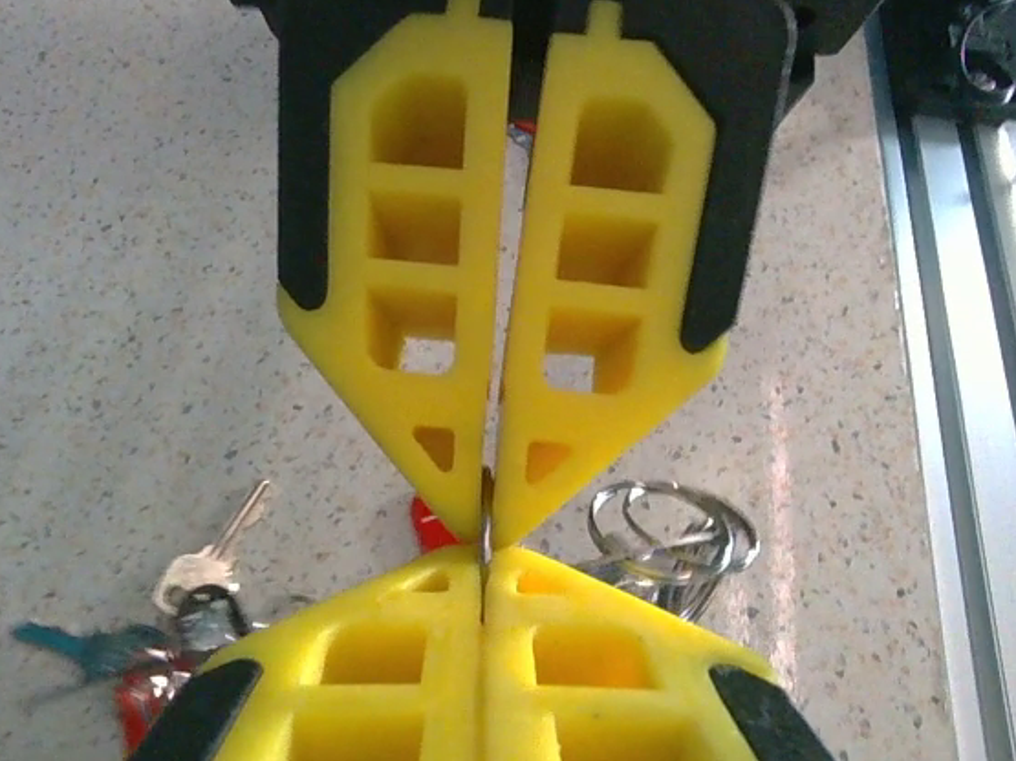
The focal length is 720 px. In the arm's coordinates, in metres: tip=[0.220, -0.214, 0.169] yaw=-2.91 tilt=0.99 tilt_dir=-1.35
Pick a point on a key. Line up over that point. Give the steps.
Key: at (211, 564)
Spot straight below the gripper: (474, 673)
Error right in the picture ≈ -0.091 m
Error up in the picture ≈ 0.032 m
Picture right, in the arm's axes = (cos(yaw), sin(yaw)) = (cos(-2.91), sin(-2.91)) = (-0.973, -0.230)
Picture up, in the arm's axes = (-sin(yaw), cos(yaw)) = (0.230, -0.973)
Move = error right * picture right + error up * picture up = -0.091 * (-0.973, -0.230) + 0.032 * (0.230, -0.973) = (0.096, -0.010) m
Target = tip + move = (0.220, -0.214) + (0.096, -0.010) = (0.316, -0.224) m
Length of the move = sqrt(0.096^2 + (-0.010)^2) = 0.097 m
Lined up already (within 0.02 m)? 0.097 >= 0.02, so no
